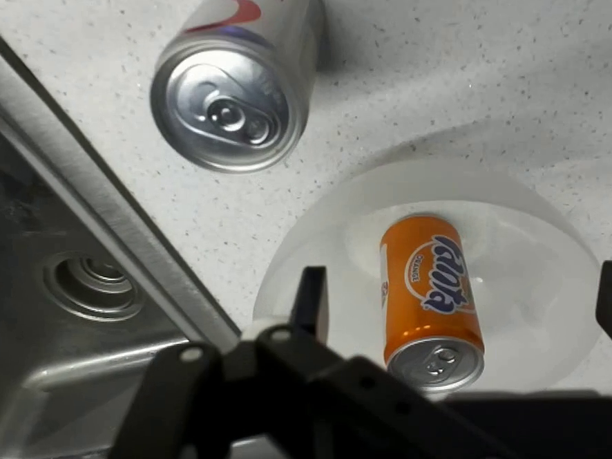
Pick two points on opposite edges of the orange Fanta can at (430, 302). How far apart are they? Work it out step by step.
Real size ≈ 5.3 cm
Opposite edges: (383, 305), (474, 301)
Size in the image = √((474 - 383)² + (305 - 301)²) = 91 px
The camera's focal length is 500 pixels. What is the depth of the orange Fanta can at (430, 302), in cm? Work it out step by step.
Distance from the camera = focal length × real size / size in the image = 500 × 5.3 / 91 = 29.1 cm
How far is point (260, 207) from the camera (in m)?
0.342
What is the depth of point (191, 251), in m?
0.367
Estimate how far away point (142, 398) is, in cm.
9.3
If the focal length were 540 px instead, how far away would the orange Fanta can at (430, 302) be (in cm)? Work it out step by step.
Distance from the camera = focal length × real size / size in the image = 540 × 5.3 / 91 = 31.5 cm
